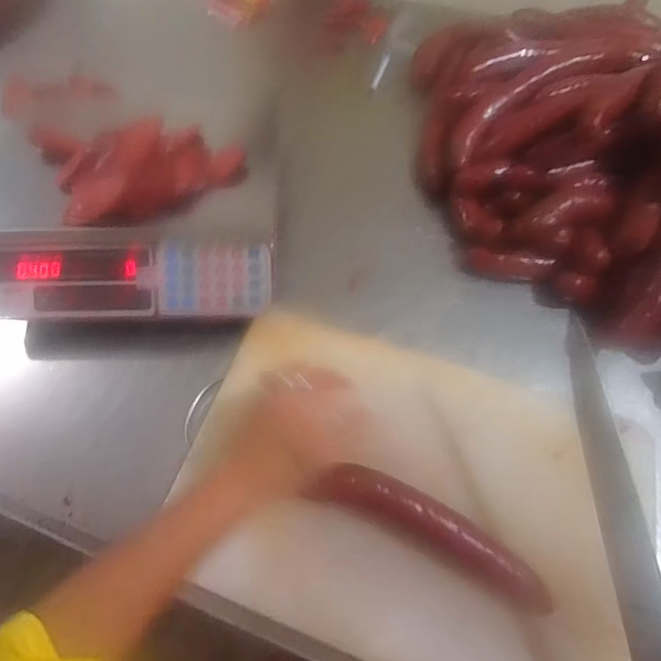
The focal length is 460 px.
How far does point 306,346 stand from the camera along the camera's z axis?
1.742 feet

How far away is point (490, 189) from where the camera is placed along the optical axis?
2.104 ft

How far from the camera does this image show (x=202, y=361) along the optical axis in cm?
54.9

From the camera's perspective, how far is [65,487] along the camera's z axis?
47.3 centimetres

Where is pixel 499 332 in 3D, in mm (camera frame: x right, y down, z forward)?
(205, 2, 594)

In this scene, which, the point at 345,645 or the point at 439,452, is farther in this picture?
the point at 439,452

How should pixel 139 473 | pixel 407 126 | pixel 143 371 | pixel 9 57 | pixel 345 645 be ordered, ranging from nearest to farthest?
pixel 345 645, pixel 139 473, pixel 143 371, pixel 407 126, pixel 9 57

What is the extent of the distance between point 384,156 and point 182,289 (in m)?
0.403

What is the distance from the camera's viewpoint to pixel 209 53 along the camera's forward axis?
2.786 feet

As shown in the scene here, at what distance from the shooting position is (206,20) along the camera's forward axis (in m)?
0.913

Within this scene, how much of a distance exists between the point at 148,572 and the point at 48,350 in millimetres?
337

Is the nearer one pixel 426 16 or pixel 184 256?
pixel 184 256

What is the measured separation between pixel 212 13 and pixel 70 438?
87.7cm

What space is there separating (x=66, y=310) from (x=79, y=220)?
0.111 meters

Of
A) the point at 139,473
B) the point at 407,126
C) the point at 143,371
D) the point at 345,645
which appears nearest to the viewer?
the point at 345,645

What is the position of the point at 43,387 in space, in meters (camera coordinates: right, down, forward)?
(-0.351, 0.070, 0.536)

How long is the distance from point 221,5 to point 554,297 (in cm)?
86.3

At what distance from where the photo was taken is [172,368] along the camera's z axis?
21.35 inches

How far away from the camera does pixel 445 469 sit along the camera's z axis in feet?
1.587

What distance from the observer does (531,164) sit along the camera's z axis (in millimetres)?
619

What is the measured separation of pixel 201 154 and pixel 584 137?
1.461ft

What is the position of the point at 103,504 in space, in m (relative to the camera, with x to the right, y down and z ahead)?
(-0.237, 0.181, 0.464)

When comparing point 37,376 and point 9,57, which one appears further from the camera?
point 9,57
